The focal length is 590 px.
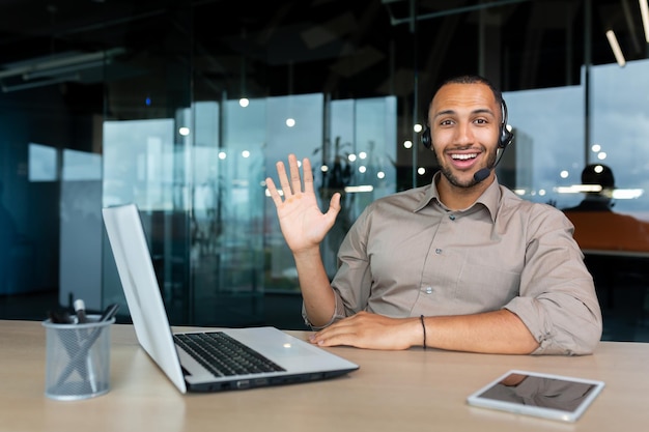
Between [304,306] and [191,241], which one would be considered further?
[191,241]

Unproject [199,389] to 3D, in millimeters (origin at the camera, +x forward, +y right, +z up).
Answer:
(945, -201, -279)

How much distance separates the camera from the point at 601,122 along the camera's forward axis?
4.21 metres

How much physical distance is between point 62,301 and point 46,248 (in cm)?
59

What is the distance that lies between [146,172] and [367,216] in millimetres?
3527

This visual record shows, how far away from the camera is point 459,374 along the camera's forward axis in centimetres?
109

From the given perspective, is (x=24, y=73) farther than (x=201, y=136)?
Yes

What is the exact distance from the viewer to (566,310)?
4.37 feet

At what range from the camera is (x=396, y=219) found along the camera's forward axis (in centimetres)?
184

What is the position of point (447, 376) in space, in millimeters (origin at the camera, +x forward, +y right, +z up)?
(1070, 224, -293)

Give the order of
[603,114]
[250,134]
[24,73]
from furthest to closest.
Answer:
[24,73] → [250,134] → [603,114]

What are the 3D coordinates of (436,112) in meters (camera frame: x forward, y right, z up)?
(1.76, 0.34, 0.31)

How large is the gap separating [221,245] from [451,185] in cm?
344

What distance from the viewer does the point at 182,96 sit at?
491 cm

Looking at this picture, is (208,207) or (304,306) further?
(208,207)

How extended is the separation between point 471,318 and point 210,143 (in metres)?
3.93

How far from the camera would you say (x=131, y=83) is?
5133mm

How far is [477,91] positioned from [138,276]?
1.16 meters

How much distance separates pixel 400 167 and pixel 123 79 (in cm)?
259

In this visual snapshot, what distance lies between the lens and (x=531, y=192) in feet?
14.4

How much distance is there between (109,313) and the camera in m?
0.94

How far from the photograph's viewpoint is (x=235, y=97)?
4.99 meters

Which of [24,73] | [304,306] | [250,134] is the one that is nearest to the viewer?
[304,306]
